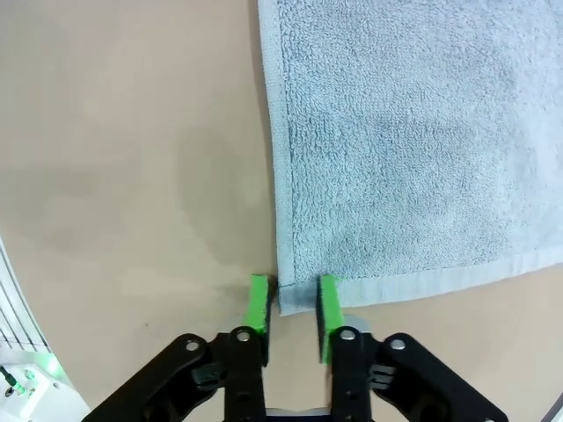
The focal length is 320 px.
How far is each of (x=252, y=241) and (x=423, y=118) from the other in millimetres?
97

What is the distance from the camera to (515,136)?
138 mm

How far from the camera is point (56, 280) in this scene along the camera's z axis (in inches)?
5.64

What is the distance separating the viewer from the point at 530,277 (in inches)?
6.99

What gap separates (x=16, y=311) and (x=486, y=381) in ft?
1.780

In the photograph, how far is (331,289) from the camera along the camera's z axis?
0.137m

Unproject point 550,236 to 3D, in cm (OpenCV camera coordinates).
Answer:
(18.6, 1.3, 16.6)

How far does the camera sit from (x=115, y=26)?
0.105m

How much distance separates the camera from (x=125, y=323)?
0.156m

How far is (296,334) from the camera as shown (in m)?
0.168

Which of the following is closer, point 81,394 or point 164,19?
point 164,19

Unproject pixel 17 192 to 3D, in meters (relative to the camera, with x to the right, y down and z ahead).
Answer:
(-0.137, -0.013, 0.124)

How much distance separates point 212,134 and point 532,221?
0.637 ft

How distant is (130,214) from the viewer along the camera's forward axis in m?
0.135

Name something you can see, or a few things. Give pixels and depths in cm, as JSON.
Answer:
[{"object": "towel", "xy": [396, 132], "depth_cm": 13.3}]

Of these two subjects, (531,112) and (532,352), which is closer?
(531,112)

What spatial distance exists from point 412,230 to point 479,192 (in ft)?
0.149

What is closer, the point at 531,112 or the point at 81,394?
the point at 531,112
